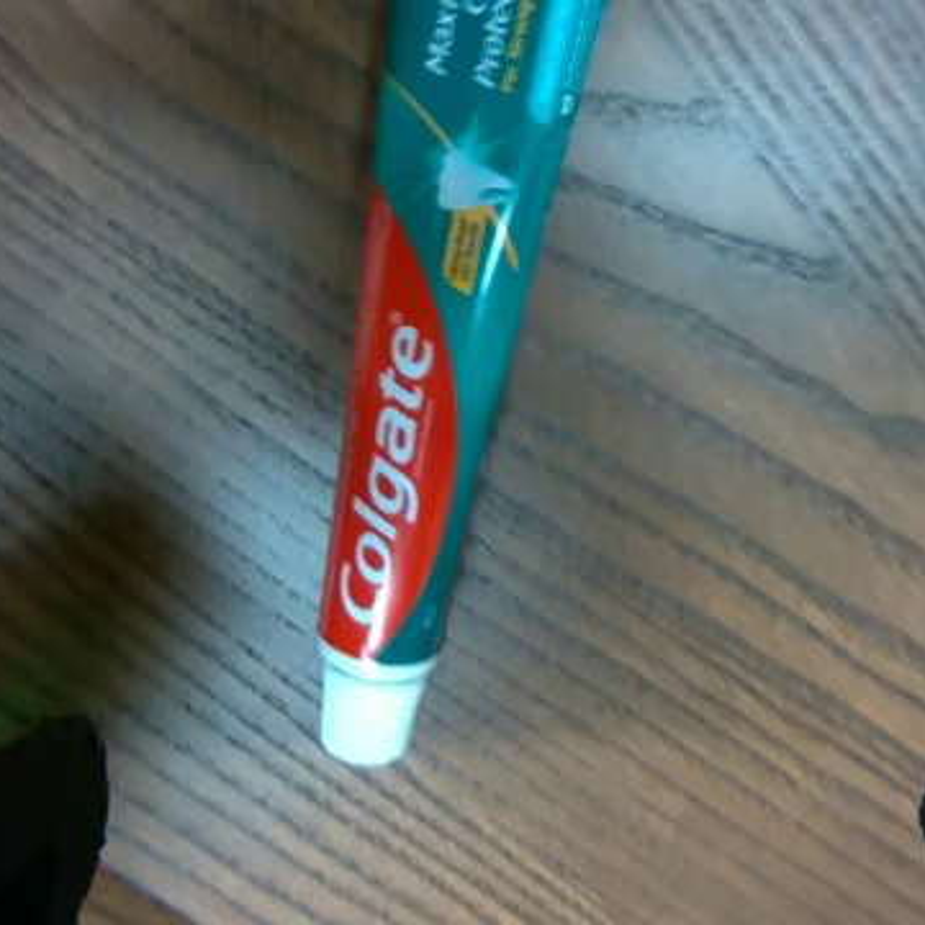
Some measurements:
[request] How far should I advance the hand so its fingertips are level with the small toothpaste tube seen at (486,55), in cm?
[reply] 5.2cm
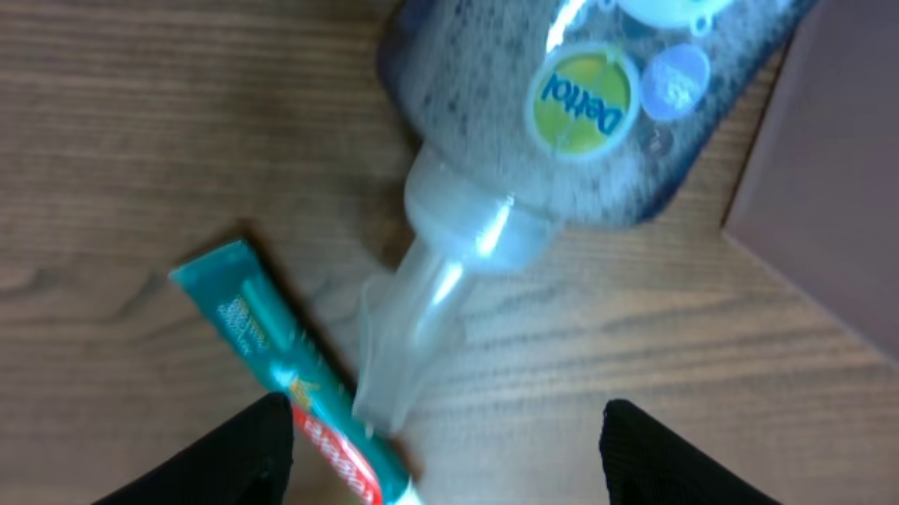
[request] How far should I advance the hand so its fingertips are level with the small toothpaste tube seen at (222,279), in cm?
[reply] 6.2cm
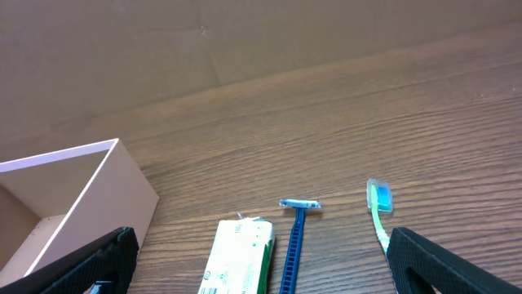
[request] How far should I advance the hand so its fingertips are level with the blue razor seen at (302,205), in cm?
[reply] 16.0cm
